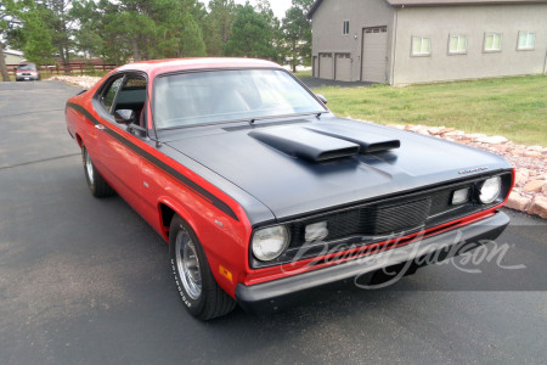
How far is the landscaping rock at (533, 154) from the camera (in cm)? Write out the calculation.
Edges: (522, 153), (544, 153)
Real size: about 29.0 cm
Size in pixels = 544 - 522 = 22 px
Focal length: about 440 px
Distance = focal length * real size / size in pixels = 440 * 29.0 / 22 = 580.0 cm
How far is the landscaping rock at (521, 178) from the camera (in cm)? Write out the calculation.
Edges: (522, 168), (522, 185)
Real size: about 19.3 cm
Size in pixels = 185 - 168 = 17 px
Distance = focal length * real size / size in pixels = 440 * 19.3 / 17 = 499.5 cm
